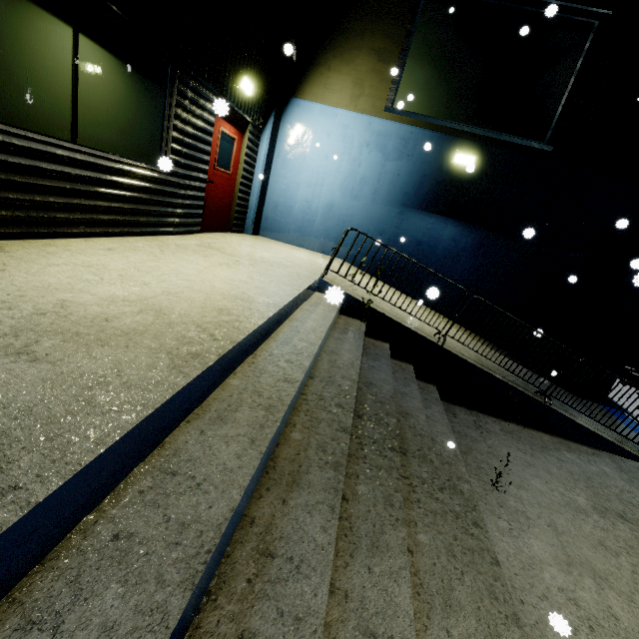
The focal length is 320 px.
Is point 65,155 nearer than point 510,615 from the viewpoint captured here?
No

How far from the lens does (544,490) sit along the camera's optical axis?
407 cm

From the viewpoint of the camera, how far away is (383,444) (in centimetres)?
293

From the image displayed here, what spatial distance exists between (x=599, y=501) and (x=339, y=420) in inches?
160

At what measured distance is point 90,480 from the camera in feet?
3.86

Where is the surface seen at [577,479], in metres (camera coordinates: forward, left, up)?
(4.48, -3.62, -2.25)

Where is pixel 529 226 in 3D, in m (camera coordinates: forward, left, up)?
(7.85, -5.16, 2.29)

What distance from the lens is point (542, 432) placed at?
5.54 m

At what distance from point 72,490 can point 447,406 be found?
5.48m

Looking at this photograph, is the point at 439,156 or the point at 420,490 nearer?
the point at 420,490

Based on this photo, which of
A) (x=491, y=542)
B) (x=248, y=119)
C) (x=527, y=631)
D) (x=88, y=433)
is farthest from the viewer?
(x=248, y=119)

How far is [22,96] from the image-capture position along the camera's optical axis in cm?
303

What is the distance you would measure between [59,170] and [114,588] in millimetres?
4054

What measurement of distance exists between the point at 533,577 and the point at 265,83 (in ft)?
31.0

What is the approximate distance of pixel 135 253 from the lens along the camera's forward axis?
12.9 ft

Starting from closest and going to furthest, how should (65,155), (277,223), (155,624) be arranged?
(155,624)
(65,155)
(277,223)

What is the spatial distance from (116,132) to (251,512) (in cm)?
477

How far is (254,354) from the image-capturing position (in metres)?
2.80

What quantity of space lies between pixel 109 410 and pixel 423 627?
2.10 meters

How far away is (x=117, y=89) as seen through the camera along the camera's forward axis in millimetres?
3949

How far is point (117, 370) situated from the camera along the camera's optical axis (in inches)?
65.8

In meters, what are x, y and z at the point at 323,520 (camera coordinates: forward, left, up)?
(1.76, -0.02, -1.11)

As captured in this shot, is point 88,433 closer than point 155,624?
No
